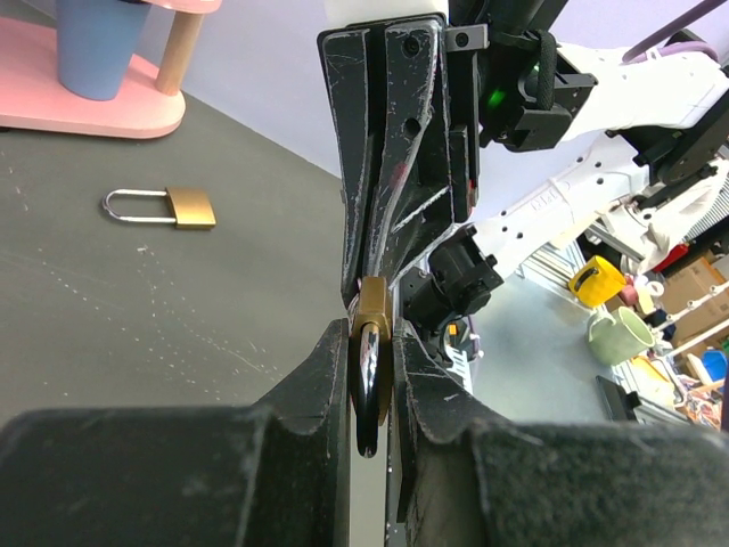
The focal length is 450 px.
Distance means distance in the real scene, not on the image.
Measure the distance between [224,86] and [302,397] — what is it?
2.415 ft

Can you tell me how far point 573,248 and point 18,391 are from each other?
1200mm

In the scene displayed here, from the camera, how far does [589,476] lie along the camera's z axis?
3.0 cm

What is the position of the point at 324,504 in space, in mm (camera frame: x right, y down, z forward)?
(-7, 34, 65)

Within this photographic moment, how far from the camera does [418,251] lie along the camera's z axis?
221 mm

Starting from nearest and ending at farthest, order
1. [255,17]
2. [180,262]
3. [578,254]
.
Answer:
[180,262] < [255,17] < [578,254]

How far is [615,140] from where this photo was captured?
0.47 meters

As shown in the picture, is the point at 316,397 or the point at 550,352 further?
the point at 550,352

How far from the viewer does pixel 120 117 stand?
0.53 m

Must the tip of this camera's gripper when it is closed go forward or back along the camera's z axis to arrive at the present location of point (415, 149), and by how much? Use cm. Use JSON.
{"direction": "forward", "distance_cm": 4.2}

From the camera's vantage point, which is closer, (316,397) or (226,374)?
(316,397)

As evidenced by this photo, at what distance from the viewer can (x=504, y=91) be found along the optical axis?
0.29m

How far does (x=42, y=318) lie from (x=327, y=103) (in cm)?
51.6

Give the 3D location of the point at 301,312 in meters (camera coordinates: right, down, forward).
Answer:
(-0.082, 0.046, 0.529)

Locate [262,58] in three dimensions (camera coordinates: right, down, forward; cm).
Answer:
(-16.6, -33.1, 67.9)

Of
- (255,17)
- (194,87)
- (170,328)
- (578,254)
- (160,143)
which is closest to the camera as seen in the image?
(170,328)

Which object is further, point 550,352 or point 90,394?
point 550,352

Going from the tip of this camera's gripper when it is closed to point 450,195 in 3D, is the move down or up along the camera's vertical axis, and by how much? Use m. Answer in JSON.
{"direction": "up", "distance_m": 0.059}

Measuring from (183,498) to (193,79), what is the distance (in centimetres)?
78.3

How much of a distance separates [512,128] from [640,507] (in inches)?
11.93

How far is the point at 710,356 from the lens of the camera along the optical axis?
3.11 meters

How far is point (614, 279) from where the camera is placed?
0.94 m

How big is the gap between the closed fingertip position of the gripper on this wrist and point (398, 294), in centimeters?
50.0

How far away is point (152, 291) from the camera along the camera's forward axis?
1.438 feet

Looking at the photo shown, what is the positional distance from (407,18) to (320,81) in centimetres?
55.4

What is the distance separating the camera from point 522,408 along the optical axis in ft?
2.10

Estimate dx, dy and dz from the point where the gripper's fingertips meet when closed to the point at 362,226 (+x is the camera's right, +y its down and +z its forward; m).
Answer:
(-0.004, -0.040, 0.044)
